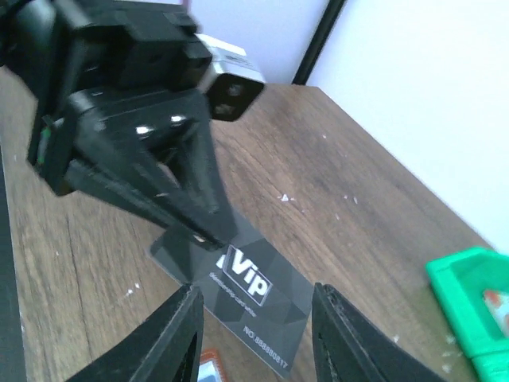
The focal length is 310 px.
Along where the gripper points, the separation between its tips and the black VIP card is 4.0 centimeters.
